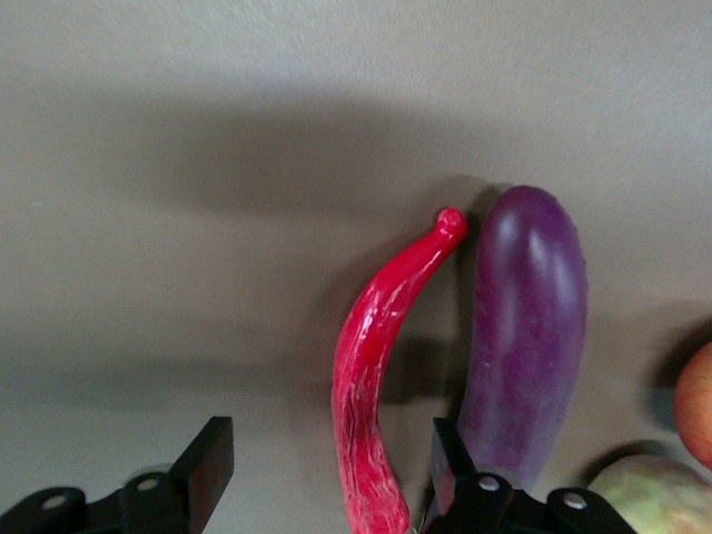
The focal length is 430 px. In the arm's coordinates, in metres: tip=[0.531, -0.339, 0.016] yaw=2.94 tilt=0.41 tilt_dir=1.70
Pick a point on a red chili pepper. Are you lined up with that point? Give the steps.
Red chili pepper: at (378, 377)
Where the gripper would land: (330, 420)
Offset right in the picture ≈ 0.020 m
Offset up in the picture ≈ 0.018 m
Picture right, in the arm's axes = (cos(yaw), sin(yaw)) = (cos(2.94), sin(2.94)) = (-0.980, 0.200)
Picture up, in the arm's axes = (-sin(yaw), cos(yaw)) = (-0.200, -0.980)
Move = offset right × picture right + offset up × picture up = 0.020 × (-0.980, 0.200) + 0.018 × (-0.200, -0.980) = (-0.023, -0.014) m
Target = tip + move = (0.531, -0.339) + (-0.023, -0.014) = (0.508, -0.353) m
Distance to move = √((-0.023)² + (-0.014)²) = 0.027 m
Lined up (within 0.02 m)? 0.027 ≥ 0.02, so no
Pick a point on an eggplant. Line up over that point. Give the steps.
Eggplant: at (528, 333)
Where the gripper would land: (330, 420)
Offset right in the picture ≈ 0.070 m
Offset up in the picture ≈ 0.041 m
Picture right, in the arm's axes = (cos(yaw), sin(yaw)) = (cos(2.94), sin(2.94)) = (-0.980, 0.200)
Picture up, in the arm's axes = (-sin(yaw), cos(yaw)) = (-0.200, -0.980)
Move = offset right × picture right + offset up × picture up = 0.070 × (-0.980, 0.200) + 0.041 × (-0.200, -0.980) = (-0.077, -0.026) m
Target = tip + move = (0.531, -0.339) + (-0.077, -0.026) = (0.454, -0.365) m
Distance to move = √((-0.077)² + (-0.026)²) = 0.081 m
Lined up to begin with (within 0.02 m)? 0.081 ≥ 0.02, so no
